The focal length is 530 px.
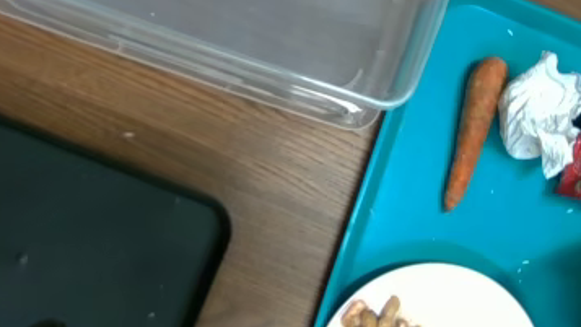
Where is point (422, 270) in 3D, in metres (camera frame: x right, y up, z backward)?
(0.101, -0.082, -0.399)

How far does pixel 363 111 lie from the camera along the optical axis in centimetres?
41.5

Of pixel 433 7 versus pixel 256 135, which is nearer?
pixel 433 7

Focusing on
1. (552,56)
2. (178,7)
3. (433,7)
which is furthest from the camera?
(178,7)

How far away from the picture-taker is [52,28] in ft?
1.32

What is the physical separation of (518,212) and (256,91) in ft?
0.77

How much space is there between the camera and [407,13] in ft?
1.35

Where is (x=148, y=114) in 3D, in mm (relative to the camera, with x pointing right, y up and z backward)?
(-106, 37, -406)

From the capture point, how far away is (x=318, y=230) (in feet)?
1.35

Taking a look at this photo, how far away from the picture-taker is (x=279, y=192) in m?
0.41

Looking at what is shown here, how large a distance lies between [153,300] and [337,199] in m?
0.16

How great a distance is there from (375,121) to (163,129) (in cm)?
16.3

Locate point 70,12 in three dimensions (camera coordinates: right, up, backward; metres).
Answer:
(-0.155, 0.107, -0.385)

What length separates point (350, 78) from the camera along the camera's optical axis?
41.7 cm

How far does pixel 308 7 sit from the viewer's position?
1.366 feet

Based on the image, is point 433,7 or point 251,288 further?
point 251,288

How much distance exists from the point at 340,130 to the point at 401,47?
80 millimetres

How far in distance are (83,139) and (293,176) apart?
158 millimetres

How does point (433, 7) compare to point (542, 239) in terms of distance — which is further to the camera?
point (542, 239)

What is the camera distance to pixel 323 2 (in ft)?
1.37

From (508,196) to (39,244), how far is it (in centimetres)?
36.2

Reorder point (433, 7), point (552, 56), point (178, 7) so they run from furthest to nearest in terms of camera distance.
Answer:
point (178, 7) > point (552, 56) > point (433, 7)

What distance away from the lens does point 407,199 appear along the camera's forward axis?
0.42 metres
